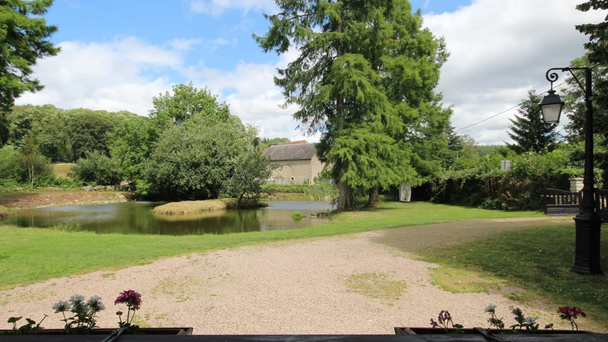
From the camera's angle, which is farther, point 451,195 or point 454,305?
point 451,195

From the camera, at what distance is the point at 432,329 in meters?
2.65

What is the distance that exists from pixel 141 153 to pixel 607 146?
4155cm

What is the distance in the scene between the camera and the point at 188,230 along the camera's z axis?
1877 centimetres

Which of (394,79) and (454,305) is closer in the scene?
(454,305)

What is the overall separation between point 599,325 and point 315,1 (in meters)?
21.4

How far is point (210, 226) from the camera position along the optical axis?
20.8m

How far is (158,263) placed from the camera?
8.58m

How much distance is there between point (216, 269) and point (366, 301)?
3349 millimetres

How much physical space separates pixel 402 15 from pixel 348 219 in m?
13.1

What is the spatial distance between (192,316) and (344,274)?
11.3 ft

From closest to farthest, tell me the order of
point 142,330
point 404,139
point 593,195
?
point 142,330, point 593,195, point 404,139

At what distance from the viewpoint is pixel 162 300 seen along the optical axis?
5919 mm

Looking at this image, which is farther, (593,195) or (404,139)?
(404,139)

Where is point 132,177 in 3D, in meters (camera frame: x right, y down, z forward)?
(-19.18, 0.68, 44.16)

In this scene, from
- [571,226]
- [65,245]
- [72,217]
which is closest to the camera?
[65,245]

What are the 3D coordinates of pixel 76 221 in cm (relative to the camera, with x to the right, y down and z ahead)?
(-1245, 274, 2128)

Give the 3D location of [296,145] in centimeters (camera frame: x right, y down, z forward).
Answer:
(-146, -417, 6697)

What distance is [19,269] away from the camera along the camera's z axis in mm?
7644

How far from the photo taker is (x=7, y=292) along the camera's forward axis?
6.13 m

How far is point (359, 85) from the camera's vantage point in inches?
845

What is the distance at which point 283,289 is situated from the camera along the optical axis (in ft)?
21.8

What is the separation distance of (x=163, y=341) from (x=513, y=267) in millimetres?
8404
